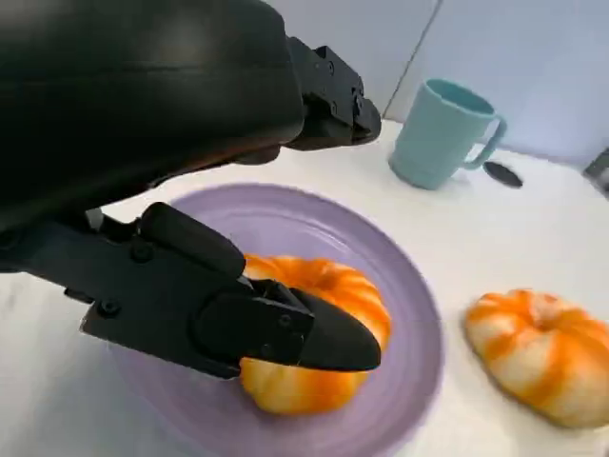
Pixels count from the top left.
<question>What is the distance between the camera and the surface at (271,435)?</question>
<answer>About 18.4 centimetres</answer>
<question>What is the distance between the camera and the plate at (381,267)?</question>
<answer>About 28.7 centimetres</answer>
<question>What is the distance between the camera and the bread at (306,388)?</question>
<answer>About 17.2 centimetres</answer>
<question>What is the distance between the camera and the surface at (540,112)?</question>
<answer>About 53.2 centimetres</answer>
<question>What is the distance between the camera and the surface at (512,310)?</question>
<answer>About 26.5 centimetres</answer>
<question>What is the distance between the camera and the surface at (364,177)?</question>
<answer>About 39.2 centimetres</answer>
